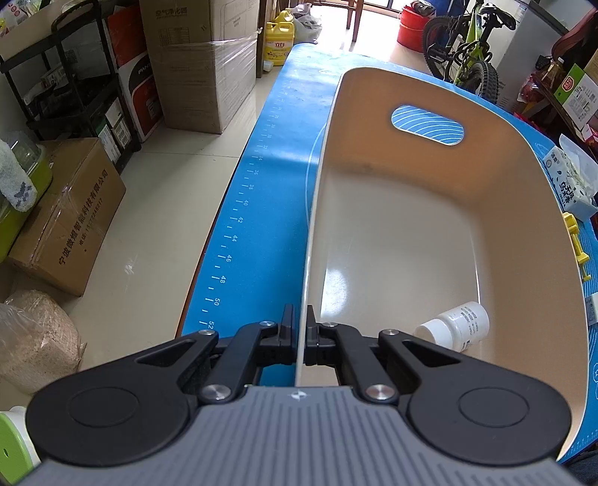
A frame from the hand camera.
what depth is the surface at [82, 106] at
Approximately 51.0 centimeters.
distance from the surface at [82, 106] to the surface at [364, 366]?
Approximately 85.7 centimeters.
Is the surface at [364, 366] further back in the scene than the surface at [187, 49]? (Y/N)
N
How far off is the surface at [187, 49] from the surface at [98, 84]?
It comes to 29.8 centimeters.
how far the surface at [110, 103] from the surface at [367, 224]
Close to 85.9 centimeters.
Quick one: depth of the surface at [296, 6]?
Depth: 122.9 centimeters.
In this picture, how far from the camera is the surface at [110, 103]?
62.8 centimeters, roughly.
